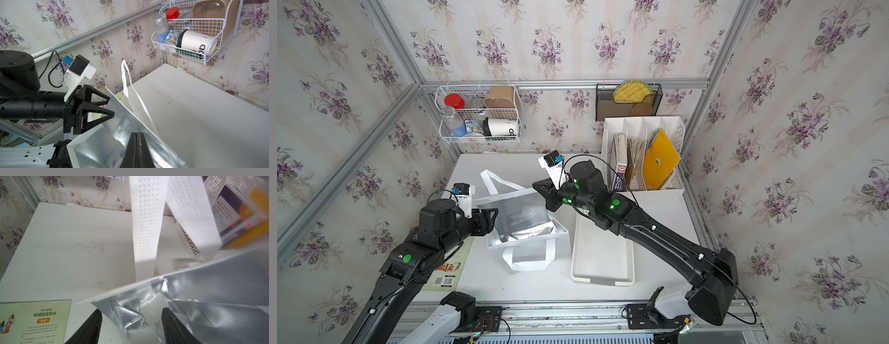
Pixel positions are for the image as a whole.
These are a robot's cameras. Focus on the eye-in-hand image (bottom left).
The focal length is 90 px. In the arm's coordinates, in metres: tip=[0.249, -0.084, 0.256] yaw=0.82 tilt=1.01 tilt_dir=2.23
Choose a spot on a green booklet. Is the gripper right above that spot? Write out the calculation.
Green booklet: pixel (33, 320)
Spot straight below the gripper: (114, 315)
Error right in the picture ≈ -0.222 m
Error up in the picture ≈ -0.010 m
Picture right, in the arm's axes = (cos(yaw), sin(yaw)) = (cos(0.82), sin(0.82)) = (0.682, 0.731)
Picture up, in the arm's axes = (-sin(yaw), cos(yaw)) = (-0.731, 0.682)
Move = error right · picture right + error up · picture up = -0.222 · (0.682, 0.731) + (-0.010) · (-0.731, 0.682) = (-0.144, -0.169) m
Goal = tip + move = (0.249, -0.084) + (-0.144, -0.169) = (0.105, -0.253) m
Length of the move = √((-0.144)² + (-0.169)²) = 0.222 m
Lined up (within 0.02 m)? 0.222 ≥ 0.02, so no
